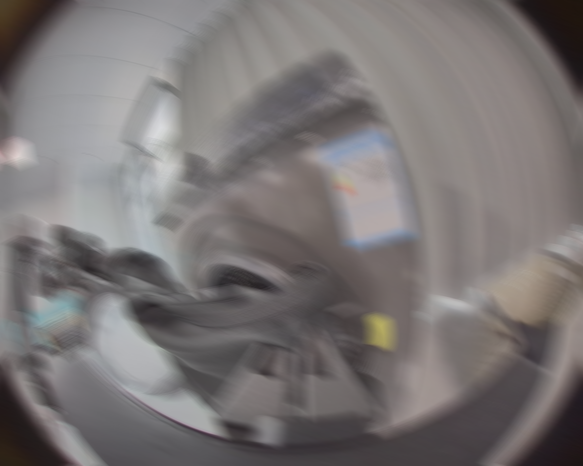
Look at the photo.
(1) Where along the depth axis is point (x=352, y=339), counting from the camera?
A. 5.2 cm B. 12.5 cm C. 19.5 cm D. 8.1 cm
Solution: C
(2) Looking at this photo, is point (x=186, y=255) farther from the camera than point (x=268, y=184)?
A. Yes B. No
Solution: A
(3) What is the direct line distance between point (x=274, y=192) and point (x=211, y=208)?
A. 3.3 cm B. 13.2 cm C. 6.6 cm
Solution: B
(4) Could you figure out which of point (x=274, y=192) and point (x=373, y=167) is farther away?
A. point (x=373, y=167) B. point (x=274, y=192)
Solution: B
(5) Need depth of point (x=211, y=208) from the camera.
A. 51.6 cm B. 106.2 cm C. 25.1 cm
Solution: C
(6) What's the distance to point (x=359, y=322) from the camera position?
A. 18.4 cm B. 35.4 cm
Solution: A
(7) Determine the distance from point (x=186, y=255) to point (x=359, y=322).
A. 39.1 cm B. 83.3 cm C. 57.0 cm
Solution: A
